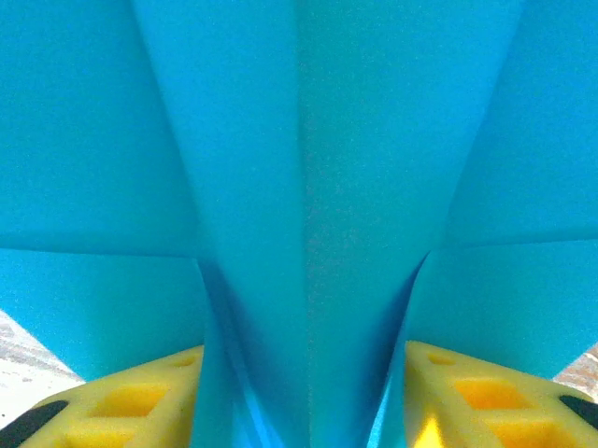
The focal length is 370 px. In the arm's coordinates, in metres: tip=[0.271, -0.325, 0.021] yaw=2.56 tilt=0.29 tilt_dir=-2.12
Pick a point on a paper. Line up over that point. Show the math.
Paper: at (308, 188)
Where the gripper would land: (308, 362)
Offset right in the picture ≈ 0.001 m
Offset up in the picture ≈ 0.046 m
Picture right, in the arm's axes = (cos(yaw), sin(yaw)) = (cos(2.56), sin(2.56)) = (-0.836, 0.549)
Picture up, in the arm's axes = (-sin(yaw), cos(yaw)) = (-0.549, -0.836)
Move = offset right × picture right + offset up × picture up = 0.001 × (-0.836, 0.549) + 0.046 × (-0.549, -0.836) = (-0.026, -0.038) m
Target = tip + move = (0.271, -0.325) + (-0.026, -0.038) = (0.245, -0.363) m
Distance to move = √((-0.026)² + (-0.038)²) = 0.046 m
Lined up before the move (within 0.02 m)? 0.046 ≥ 0.02, so no
